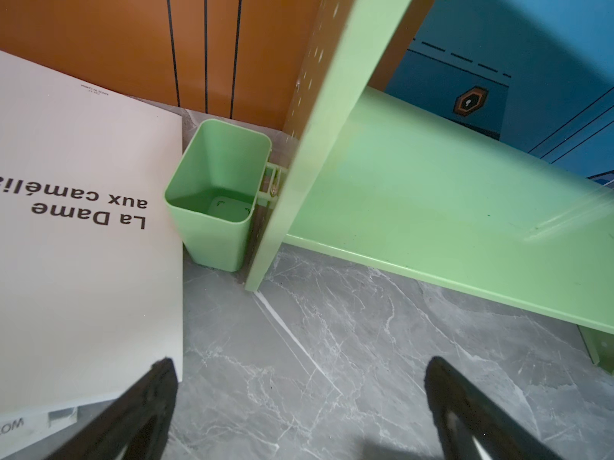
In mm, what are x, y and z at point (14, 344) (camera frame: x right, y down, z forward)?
(-163, 59, 141)

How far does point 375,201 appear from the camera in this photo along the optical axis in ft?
0.676

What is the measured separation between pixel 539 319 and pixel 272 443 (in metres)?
0.399

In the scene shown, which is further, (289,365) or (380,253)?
(289,365)

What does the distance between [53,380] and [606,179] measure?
89.1 centimetres

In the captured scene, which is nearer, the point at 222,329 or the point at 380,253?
the point at 380,253

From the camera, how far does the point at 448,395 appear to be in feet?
0.277

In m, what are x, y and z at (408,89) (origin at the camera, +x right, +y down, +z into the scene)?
(0.143, -0.187, 0.365)

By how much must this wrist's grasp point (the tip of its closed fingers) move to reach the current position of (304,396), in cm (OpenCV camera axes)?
(0.0, 9.3, 14.4)

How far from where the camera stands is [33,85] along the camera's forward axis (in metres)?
0.226

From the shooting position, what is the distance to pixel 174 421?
20.2cm

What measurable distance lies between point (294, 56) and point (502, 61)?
276 mm

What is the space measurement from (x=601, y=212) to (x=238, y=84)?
0.473 metres

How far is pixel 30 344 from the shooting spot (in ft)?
0.474

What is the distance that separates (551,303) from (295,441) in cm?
23.5

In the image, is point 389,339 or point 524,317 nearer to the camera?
point 389,339

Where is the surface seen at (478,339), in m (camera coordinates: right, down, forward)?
(0.214, 0.128, 0.329)

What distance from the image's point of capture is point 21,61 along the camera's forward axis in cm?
23.1

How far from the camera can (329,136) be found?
0.099 meters

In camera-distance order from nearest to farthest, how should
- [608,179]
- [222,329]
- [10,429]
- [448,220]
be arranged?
[10,429], [448,220], [222,329], [608,179]

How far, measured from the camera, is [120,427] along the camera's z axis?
65 mm

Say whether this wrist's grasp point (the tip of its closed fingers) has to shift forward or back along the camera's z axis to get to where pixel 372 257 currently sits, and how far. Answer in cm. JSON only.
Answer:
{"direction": "forward", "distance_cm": 8.2}

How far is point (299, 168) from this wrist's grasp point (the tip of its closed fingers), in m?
0.078

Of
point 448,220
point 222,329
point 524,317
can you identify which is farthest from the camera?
point 524,317

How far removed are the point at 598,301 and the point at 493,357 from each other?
0.129 meters

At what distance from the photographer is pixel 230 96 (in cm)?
36.0

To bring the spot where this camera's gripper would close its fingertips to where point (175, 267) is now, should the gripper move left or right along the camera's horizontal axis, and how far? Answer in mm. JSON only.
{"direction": "left", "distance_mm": 108}
